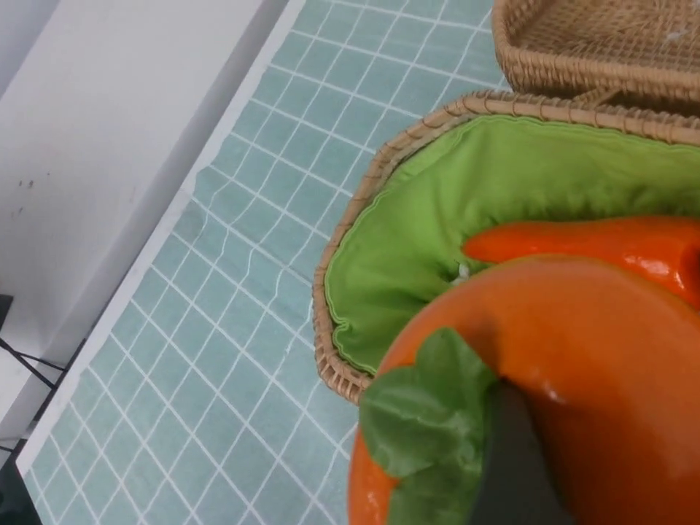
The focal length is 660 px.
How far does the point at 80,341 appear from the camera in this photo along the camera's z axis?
2.576 feet

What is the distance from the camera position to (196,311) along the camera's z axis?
24.00 inches

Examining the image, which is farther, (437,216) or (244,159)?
(244,159)

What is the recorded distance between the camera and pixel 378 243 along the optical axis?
358 millimetres

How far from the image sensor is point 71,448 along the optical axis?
25.97 inches

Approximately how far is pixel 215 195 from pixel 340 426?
0.295 meters

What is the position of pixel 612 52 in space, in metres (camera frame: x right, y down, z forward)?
(0.140, -0.112, 0.350)

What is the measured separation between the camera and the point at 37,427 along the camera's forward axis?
0.711 metres

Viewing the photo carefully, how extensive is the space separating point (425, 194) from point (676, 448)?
0.273 m

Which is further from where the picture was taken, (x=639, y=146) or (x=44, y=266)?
(x=44, y=266)

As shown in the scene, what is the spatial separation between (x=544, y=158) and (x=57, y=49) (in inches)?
38.36

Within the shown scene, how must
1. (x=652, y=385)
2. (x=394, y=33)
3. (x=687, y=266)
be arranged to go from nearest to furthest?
(x=652, y=385) < (x=687, y=266) < (x=394, y=33)

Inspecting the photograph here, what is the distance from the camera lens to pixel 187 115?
2.498 feet

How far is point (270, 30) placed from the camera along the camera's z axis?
0.757 metres

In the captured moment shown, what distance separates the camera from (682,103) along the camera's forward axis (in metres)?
0.282

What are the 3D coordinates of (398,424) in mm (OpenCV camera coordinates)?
(8, 27, 109)

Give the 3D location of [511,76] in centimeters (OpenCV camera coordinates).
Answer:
(8.6, -10.0, 35.1)

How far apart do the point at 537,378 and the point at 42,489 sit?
68.4cm

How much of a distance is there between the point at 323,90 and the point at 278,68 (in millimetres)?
83

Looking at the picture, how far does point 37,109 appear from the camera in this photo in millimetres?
1042

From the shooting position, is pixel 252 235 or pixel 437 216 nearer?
pixel 437 216

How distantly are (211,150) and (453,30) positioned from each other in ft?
0.937

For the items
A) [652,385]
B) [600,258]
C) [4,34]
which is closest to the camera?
[652,385]
